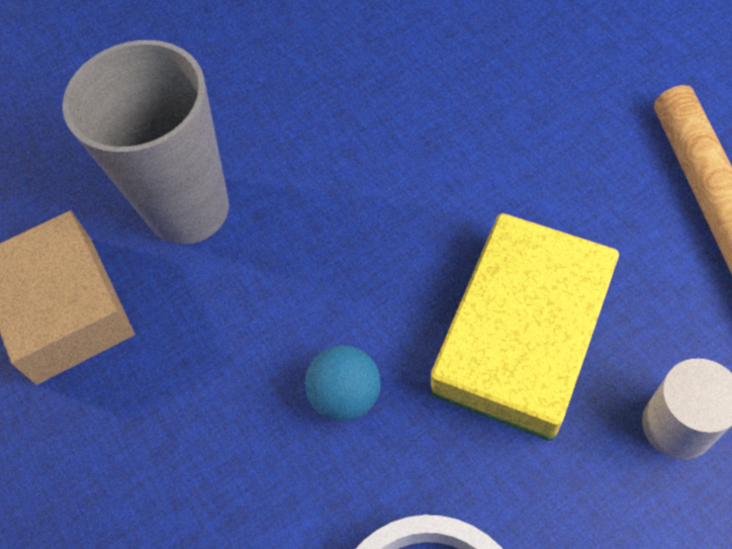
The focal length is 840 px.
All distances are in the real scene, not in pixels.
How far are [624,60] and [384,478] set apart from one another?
12.71 inches

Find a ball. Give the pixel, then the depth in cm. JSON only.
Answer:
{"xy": [342, 383], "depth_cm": 42.3}

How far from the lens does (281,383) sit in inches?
18.37

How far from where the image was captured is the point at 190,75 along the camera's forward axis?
44.9 cm

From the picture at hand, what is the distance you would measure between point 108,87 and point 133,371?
0.158 metres

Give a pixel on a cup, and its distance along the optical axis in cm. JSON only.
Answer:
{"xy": [144, 111], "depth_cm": 48.4}

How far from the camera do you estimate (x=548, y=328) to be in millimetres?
437

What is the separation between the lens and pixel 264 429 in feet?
1.492

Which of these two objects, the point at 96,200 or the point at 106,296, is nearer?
the point at 106,296

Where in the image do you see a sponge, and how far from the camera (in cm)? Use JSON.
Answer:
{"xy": [524, 326], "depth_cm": 43.9}

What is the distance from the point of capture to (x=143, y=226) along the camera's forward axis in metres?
0.522

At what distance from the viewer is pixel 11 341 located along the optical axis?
0.453 metres

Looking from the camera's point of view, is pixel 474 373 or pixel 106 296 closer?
pixel 474 373

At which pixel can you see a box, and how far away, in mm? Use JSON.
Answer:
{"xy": [52, 298], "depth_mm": 464}

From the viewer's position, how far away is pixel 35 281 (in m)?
0.469

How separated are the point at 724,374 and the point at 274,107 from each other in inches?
12.78

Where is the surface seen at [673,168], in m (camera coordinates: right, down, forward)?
(0.190, -0.066, 0.516)

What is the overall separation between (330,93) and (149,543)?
30.4 centimetres

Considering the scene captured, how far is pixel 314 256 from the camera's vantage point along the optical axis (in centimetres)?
50.4

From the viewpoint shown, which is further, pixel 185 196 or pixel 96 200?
pixel 96 200

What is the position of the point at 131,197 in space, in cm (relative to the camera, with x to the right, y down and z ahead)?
(-12.9, -4.2, 46.5)
